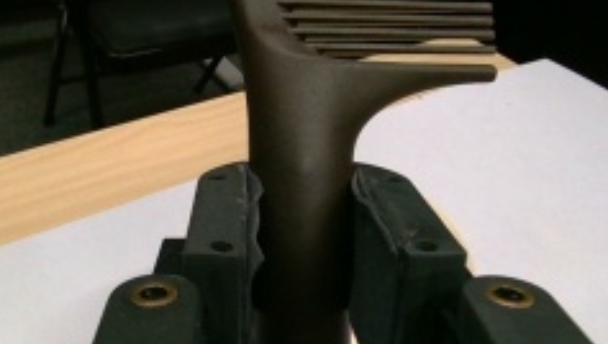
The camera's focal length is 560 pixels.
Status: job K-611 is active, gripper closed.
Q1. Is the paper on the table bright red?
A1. No, the paper on the table is white.

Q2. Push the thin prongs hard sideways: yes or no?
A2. No

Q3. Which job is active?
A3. The active job is K-611.

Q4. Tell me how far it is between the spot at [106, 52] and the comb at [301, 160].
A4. The distance from the spot at [106, 52] to the comb at [301, 160] is 89.9 cm.

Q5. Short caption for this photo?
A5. Gripper holding a dark pronged object

